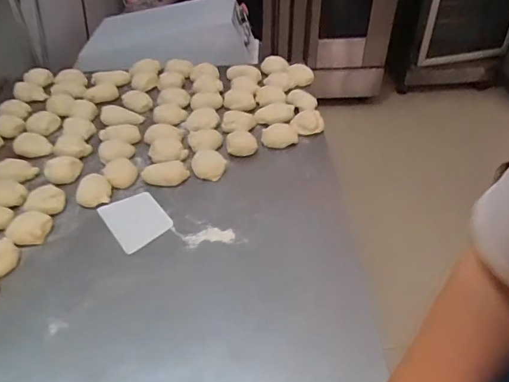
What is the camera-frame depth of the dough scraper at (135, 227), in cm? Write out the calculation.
Edges: (111, 233), (157, 202)
Physical span across the line of sight ≈ 9.8 cm
Apparent span = √((157 - 111)² + (233 - 202)²) = 55 px
Focal length ≈ 450 px
Distance from the camera = focal length · physical span / apparent span = 450 · 9.8 / 55 = 80.2 cm
